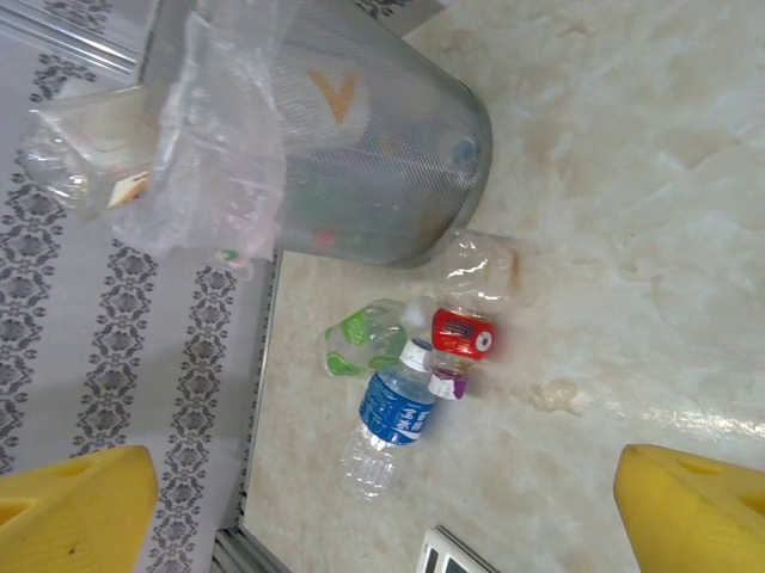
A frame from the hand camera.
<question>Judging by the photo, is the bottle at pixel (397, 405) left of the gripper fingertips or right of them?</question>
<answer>right</answer>
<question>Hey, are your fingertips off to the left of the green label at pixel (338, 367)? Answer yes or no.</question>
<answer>no</answer>
